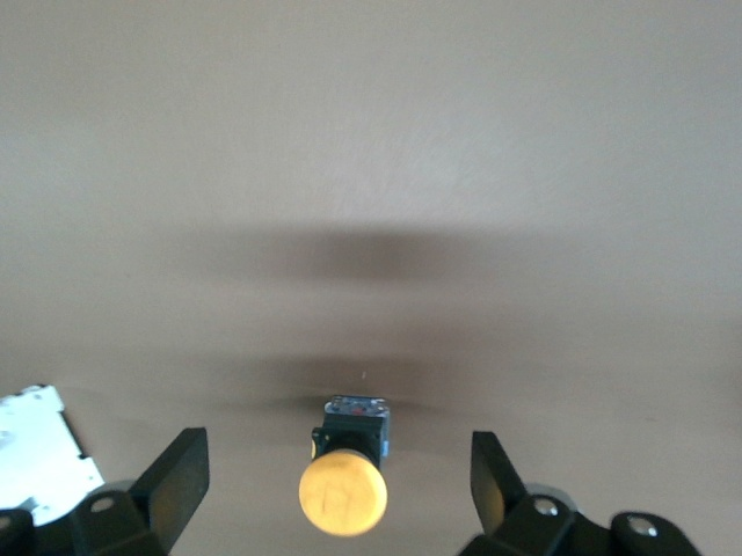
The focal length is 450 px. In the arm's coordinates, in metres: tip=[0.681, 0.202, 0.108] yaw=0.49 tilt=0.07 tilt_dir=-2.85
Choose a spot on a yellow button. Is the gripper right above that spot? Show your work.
Yellow button: at (346, 480)
Spot straight below the gripper: (366, 362)
Offset right in the picture: about -0.003 m
Offset up in the picture: about -0.028 m
Picture right, in the arm's axes = (cos(yaw), sin(yaw)) = (cos(0.49), sin(0.49)) = (0.882, 0.471)
Picture up, in the arm's axes = (-sin(yaw), cos(yaw)) = (-0.471, 0.882)
Move = offset right * picture right + offset up * picture up = -0.003 * (0.882, 0.471) + (-0.028) * (-0.471, 0.882) = (0.011, -0.026) m
Goal = tip + move = (0.681, 0.202) + (0.011, -0.026) = (0.692, 0.176) m
Distance to move = sqrt(0.011^2 + (-0.026)^2) = 0.028 m
Lined up (within 0.02 m)? 0.028 >= 0.02, so no
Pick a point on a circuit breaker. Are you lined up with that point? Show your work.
Circuit breaker: at (41, 453)
Spot straight below the gripper: (366, 362)
Offset right in the picture: about -0.184 m
Offset up in the picture: about -0.047 m
Picture right, in the arm's axes = (cos(yaw), sin(yaw)) = (cos(0.49), sin(0.49)) = (0.882, 0.471)
Picture up, in the arm's axes = (-sin(yaw), cos(yaw)) = (-0.471, 0.882)
Move = offset right * picture right + offset up * picture up = -0.184 * (0.882, 0.471) + (-0.047) * (-0.471, 0.882) = (-0.140, -0.128) m
Goal = tip + move = (0.681, 0.202) + (-0.140, -0.128) = (0.541, 0.074) m
Distance to move = sqrt((-0.140)^2 + (-0.128)^2) = 0.190 m
Lined up (within 0.02 m)? 0.190 >= 0.02, so no
